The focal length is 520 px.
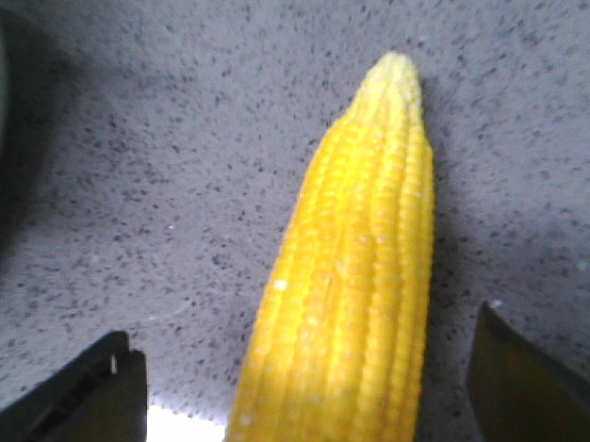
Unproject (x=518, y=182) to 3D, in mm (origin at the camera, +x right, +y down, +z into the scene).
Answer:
(79, -14, 187)

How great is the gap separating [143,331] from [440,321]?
0.107m

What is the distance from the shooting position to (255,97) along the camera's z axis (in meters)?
0.217

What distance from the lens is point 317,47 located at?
219mm

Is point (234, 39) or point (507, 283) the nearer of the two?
point (507, 283)

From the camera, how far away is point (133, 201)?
0.696 feet

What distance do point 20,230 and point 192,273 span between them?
0.078 meters

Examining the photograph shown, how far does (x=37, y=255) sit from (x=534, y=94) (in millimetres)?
202

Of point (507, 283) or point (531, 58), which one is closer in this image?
point (507, 283)

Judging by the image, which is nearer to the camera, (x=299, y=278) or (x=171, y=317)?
(x=299, y=278)

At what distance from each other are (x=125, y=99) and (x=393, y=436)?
0.570ft

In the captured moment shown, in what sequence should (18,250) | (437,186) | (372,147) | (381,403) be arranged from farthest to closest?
(18,250) → (437,186) → (372,147) → (381,403)

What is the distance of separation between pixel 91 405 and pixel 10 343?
13.6cm

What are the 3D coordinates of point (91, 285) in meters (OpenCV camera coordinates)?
(-0.079, 0.025, 0.204)

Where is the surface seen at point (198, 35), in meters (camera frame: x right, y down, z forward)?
(-0.042, -0.082, 0.232)

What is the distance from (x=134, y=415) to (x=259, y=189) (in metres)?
0.110

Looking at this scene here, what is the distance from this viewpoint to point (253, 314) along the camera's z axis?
0.189 m

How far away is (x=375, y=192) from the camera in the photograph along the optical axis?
15.3cm

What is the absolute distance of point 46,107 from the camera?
0.770 ft

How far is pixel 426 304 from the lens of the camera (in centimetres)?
15.4

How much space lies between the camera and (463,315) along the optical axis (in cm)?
17.6

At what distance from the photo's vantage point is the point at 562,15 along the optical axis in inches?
8.03

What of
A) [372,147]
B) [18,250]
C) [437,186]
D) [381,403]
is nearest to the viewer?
[381,403]
